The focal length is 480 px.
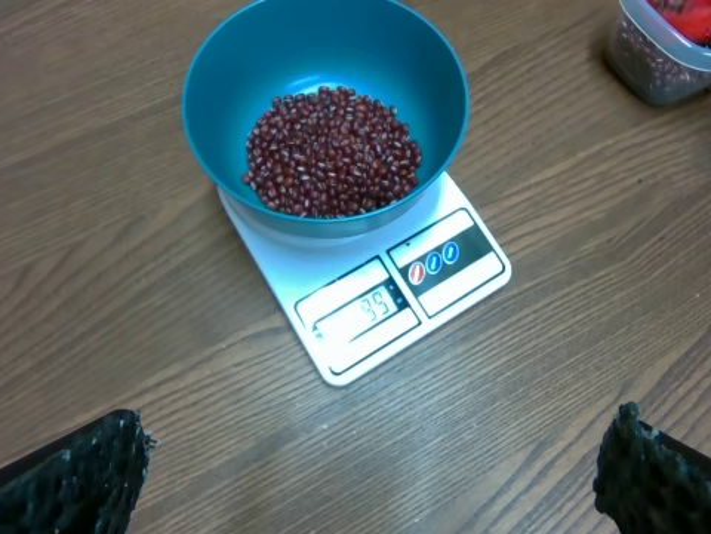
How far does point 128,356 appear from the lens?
1.092 feet

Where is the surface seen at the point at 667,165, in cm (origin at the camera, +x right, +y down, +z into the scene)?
(25.8, -8.4, 38.2)

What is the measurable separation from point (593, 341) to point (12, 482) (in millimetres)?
342

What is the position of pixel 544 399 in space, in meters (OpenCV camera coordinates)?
(0.128, 0.090, 0.319)

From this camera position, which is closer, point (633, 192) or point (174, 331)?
point (174, 331)

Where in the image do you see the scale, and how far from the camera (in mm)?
(456, 267), 334 mm

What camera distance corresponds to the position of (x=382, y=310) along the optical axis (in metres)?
0.324

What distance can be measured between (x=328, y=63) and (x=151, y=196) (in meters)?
0.168

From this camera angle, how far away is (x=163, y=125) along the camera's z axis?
401 mm

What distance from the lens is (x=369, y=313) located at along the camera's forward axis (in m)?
0.323

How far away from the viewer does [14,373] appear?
0.331 metres

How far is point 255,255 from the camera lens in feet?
1.095

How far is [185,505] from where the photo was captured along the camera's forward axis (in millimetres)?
300

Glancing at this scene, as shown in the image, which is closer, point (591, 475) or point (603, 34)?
point (591, 475)

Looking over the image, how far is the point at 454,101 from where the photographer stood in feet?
0.977

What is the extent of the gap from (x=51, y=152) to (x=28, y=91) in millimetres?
67

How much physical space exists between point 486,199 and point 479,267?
0.067m

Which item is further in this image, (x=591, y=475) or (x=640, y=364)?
(x=640, y=364)

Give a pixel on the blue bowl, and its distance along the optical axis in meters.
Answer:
(439, 89), 0.316 meters
